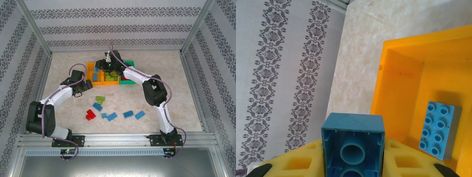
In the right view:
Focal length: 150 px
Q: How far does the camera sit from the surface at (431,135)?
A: About 18.5 cm from the camera.
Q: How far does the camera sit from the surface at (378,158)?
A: About 8.0 cm from the camera.
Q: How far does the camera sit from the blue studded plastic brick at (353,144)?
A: About 7.6 cm from the camera.
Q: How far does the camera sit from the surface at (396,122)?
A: About 21.6 cm from the camera.
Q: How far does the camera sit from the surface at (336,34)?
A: About 56.6 cm from the camera.
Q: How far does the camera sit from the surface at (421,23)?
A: About 24.7 cm from the camera.
